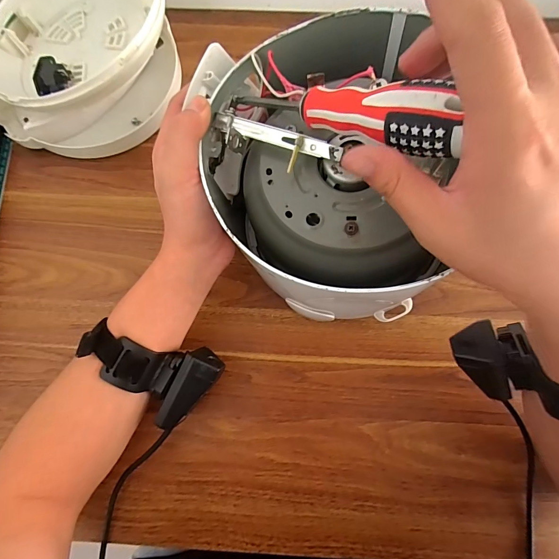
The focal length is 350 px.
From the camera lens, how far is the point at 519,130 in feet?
0.451

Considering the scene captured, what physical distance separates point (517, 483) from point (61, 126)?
585mm

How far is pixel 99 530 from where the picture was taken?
0.320m

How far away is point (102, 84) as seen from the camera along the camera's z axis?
0.320 metres

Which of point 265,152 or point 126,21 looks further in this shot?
point 126,21

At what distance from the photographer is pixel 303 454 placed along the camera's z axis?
0.331m

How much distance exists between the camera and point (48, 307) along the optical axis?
1.188 feet

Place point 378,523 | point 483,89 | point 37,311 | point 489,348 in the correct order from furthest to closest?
point 37,311, point 378,523, point 489,348, point 483,89

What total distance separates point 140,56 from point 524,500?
0.549 metres

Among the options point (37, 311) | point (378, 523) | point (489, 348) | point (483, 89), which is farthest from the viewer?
point (37, 311)

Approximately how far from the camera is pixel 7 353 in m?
0.352

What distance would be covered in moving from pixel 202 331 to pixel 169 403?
0.281 feet

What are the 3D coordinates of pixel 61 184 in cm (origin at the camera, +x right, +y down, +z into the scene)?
(-24.9, -10.9, 39.3)

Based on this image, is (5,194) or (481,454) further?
(5,194)

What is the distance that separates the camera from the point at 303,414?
33.7 cm

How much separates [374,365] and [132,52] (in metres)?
0.379

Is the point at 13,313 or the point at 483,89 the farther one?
the point at 13,313

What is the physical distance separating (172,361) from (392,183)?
0.220 meters

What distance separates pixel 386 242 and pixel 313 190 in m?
0.065

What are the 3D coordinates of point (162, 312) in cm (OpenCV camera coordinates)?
(-9.2, 2.6, 27.0)

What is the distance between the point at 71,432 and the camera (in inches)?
10.00

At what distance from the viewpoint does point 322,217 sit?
0.247m

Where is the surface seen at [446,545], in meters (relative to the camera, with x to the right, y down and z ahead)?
(0.153, 0.242, 0.314)
